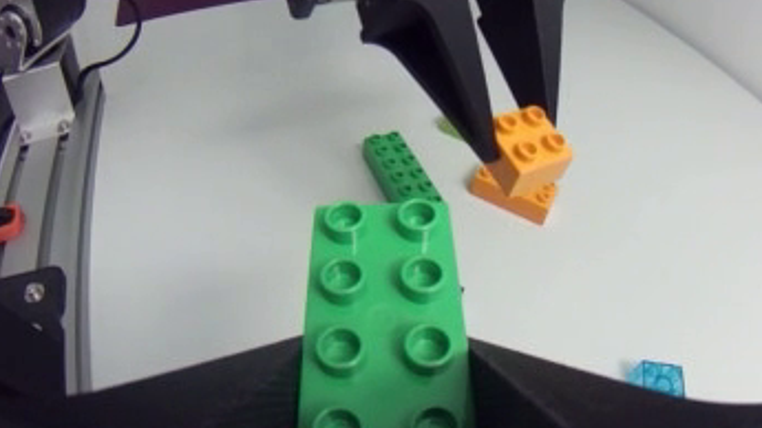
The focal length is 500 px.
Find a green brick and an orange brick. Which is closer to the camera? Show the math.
Green brick: at (387, 345), depth ~ 9.8 cm
Orange brick: at (524, 155), depth ~ 20.3 cm
Compare the depths: 9.8 < 20.3
Closer: green brick
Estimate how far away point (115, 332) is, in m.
0.28
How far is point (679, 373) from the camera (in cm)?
26.9
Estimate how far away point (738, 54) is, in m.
0.65
